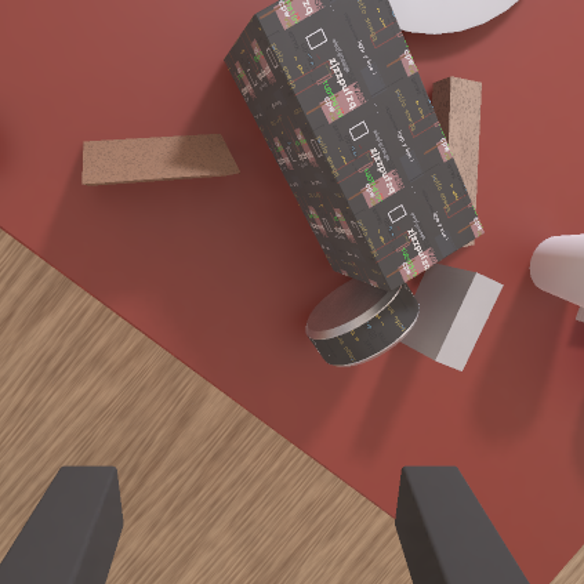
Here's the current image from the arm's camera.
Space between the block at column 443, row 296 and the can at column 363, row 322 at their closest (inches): 0.9
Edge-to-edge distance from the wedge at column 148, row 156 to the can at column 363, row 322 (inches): 5.0
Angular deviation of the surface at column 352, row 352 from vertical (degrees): 51
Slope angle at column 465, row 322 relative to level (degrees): 0
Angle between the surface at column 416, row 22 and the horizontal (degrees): 9
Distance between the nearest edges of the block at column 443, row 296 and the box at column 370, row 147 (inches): 1.6
